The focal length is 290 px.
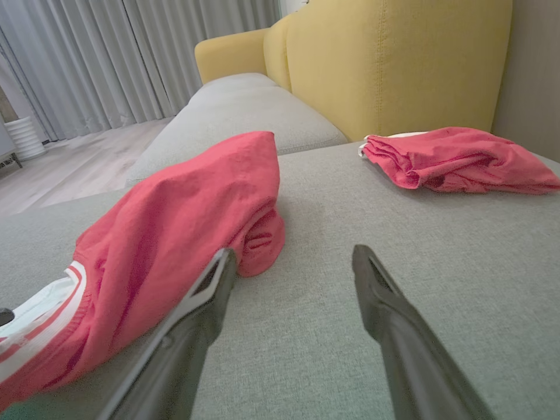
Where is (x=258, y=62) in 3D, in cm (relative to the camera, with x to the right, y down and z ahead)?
(-18.5, -129.7, 263.7)

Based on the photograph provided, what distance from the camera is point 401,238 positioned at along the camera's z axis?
247mm

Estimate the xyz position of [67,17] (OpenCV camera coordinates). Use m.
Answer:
(-2.181, -1.985, 3.069)

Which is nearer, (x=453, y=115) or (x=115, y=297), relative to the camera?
(x=115, y=297)

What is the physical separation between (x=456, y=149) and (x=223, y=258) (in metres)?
0.275

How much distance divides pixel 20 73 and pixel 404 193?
4403 mm

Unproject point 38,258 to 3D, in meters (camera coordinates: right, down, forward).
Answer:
(-0.262, 0.053, 0.310)

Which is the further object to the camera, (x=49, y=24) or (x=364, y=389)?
(x=49, y=24)

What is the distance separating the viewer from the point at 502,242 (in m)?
0.228

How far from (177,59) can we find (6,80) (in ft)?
5.712

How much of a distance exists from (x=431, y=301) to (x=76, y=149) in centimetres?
348.2

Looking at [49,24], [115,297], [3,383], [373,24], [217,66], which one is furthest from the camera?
[49,24]

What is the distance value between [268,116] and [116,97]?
3372mm

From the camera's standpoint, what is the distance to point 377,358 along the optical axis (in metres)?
0.168

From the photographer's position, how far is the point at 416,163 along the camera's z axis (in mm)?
288

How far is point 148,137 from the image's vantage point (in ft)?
8.926

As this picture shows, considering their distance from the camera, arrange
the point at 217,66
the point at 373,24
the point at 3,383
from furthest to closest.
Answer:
the point at 217,66
the point at 373,24
the point at 3,383

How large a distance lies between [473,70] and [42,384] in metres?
0.780

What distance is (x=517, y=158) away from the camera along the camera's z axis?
26.5 cm

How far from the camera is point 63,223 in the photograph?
38.2 cm

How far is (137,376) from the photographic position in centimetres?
6.0

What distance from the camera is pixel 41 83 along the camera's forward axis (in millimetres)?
3286
